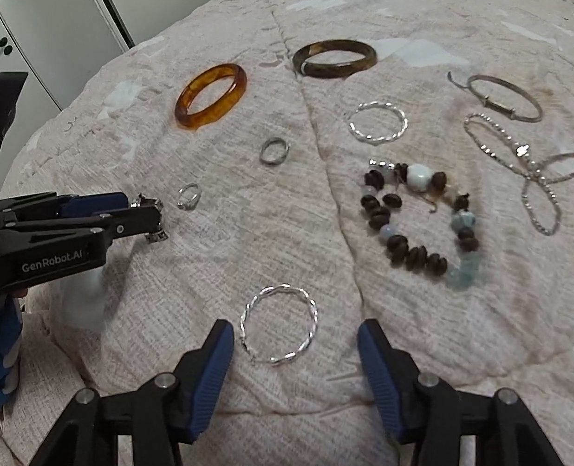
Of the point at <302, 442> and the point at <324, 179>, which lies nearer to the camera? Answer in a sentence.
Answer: Checking the point at <302, 442> against the point at <324, 179>, the one with less depth is the point at <302, 442>.
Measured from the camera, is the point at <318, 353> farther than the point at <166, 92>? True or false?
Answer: False.
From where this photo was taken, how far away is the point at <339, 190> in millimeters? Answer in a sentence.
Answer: In camera coordinates, the point at <339, 190> has a depth of 151 millimetres.
